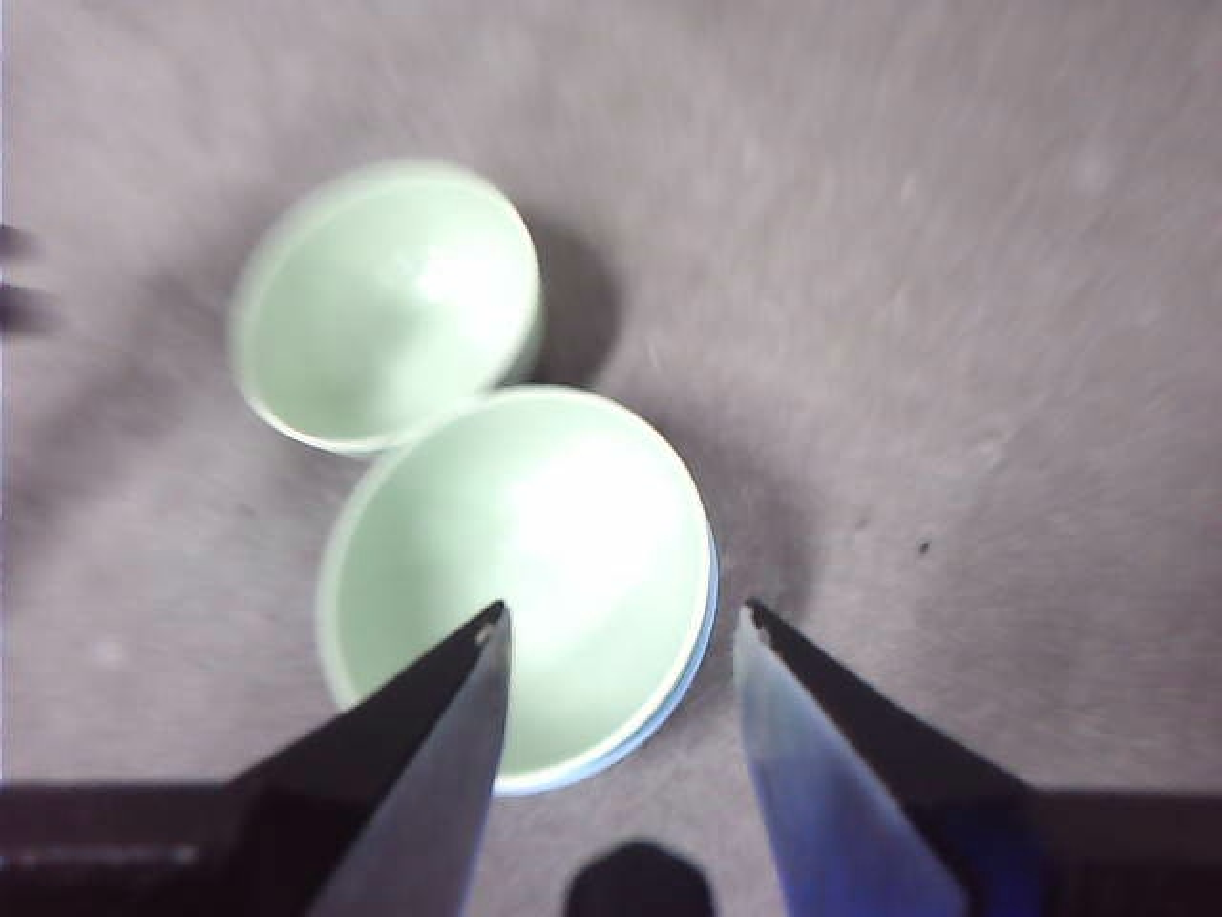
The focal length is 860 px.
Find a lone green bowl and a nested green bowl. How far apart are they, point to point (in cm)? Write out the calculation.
Lone green bowl: pixel (382, 302), depth: about 41.0 cm
Nested green bowl: pixel (512, 574), depth: about 35.1 cm
Offset across the image: about 14.0 cm
Depth offset = 41.0 - 35.1 = 5.9 cm
Distance = sqrt(offset across the image^2 + depth offset^2) = sqrt(14.0^2 + 5.9^2) = 15.2 cm
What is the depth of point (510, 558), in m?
0.352
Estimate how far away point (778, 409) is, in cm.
35.8
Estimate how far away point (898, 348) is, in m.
0.355
